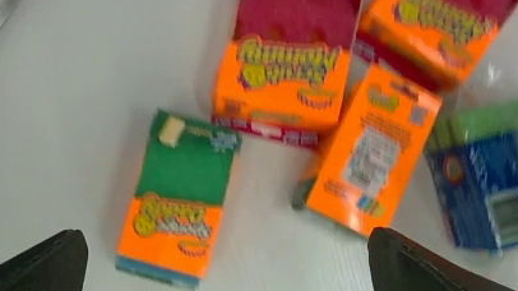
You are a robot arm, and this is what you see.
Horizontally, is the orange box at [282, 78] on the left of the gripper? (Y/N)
N
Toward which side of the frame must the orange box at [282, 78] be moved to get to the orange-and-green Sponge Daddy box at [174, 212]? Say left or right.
left
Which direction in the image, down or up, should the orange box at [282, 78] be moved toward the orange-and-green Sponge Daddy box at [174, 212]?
down
